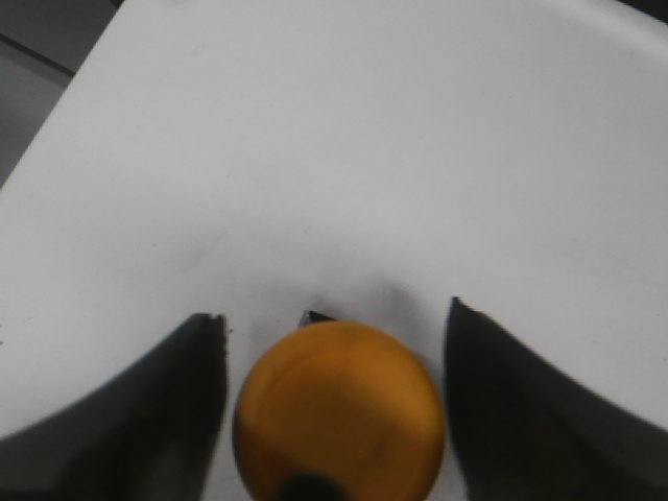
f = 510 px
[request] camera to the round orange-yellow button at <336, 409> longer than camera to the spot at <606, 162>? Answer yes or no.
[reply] no
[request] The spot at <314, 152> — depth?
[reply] Looks like 177 mm.
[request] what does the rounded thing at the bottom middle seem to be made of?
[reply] it looks like smooth plastic, though the blur makes it hard to be certain.
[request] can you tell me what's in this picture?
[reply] a blurry close-up of a round orange object between two dark gripper fingers, with a plain pale grey surface behind it.
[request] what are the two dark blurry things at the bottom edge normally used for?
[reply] they look like gripper fingers, which are used for grasping and holding things.
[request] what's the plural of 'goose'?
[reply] geese
